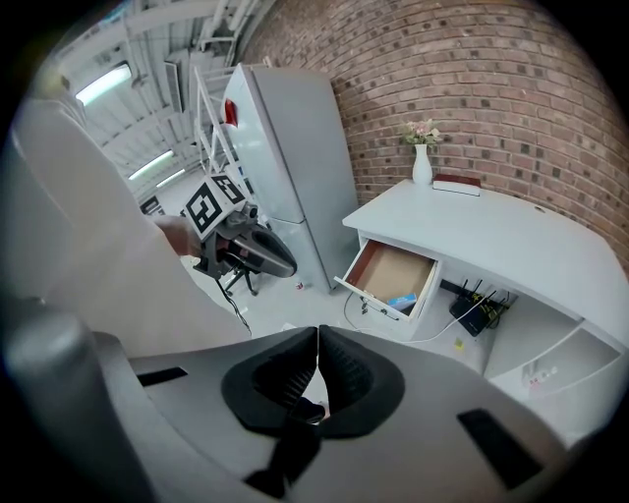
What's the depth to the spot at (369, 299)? ~49.7 cm
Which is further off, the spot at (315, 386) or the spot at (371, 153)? The spot at (371, 153)
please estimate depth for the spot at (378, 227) ~50.2 cm
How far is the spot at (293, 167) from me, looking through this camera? ~76.7 cm
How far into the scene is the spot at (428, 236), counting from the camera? ~39.0 cm
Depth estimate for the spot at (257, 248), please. ~21.8 cm
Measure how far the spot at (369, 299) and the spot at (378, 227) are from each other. ~26.1 cm
